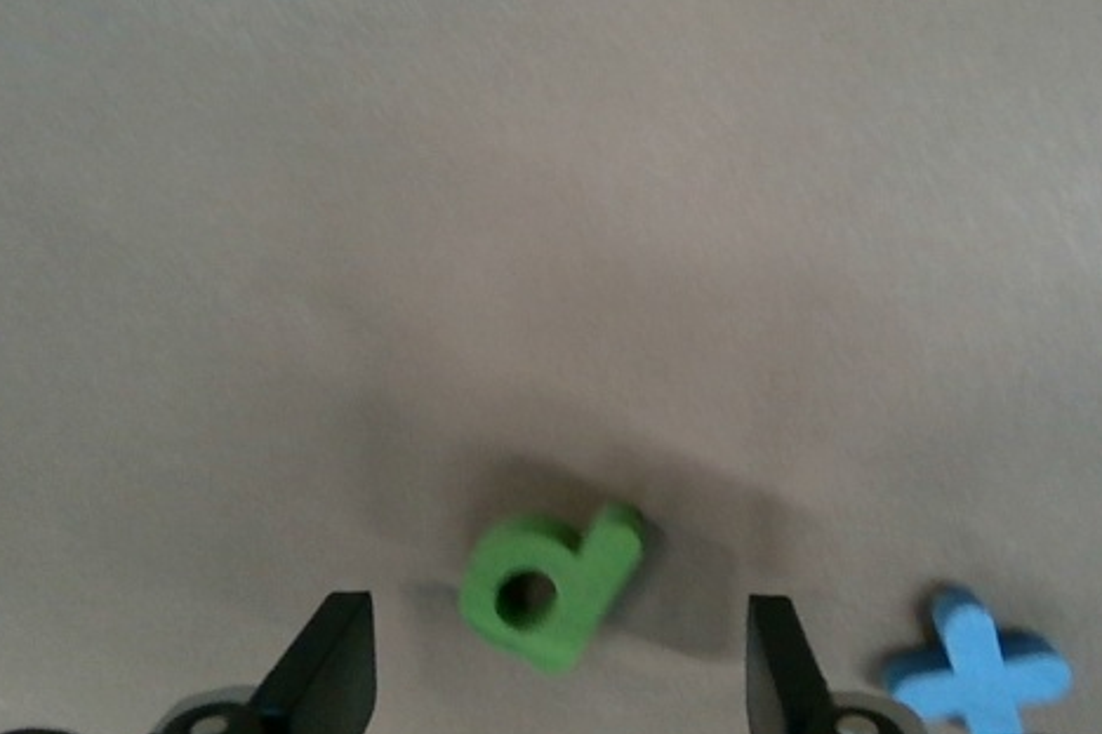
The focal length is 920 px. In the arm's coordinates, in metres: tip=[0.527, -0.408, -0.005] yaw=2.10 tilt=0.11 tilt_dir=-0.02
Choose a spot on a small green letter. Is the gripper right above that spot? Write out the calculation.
Small green letter: at (542, 584)
Spot straight below the gripper: (558, 665)
Error right in the picture ≈ -0.002 m
Error up in the picture ≈ 0.018 m
Picture right, in the arm's axes = (cos(yaw), sin(yaw)) = (cos(2.10), sin(2.10)) = (-0.505, 0.863)
Picture up, in the arm's axes = (-sin(yaw), cos(yaw)) = (-0.863, -0.505)
Move = error right * picture right + error up * picture up = -0.002 * (-0.505, 0.863) + 0.018 * (-0.863, -0.505) = (-0.015, -0.011) m
Target = tip + move = (0.527, -0.408) + (-0.015, -0.011) = (0.512, -0.419) m
Distance to move = sqrt((-0.015)^2 + (-0.011)^2) = 0.019 m
Lined up (within 0.02 m)? 0.019 < 0.02, so yes
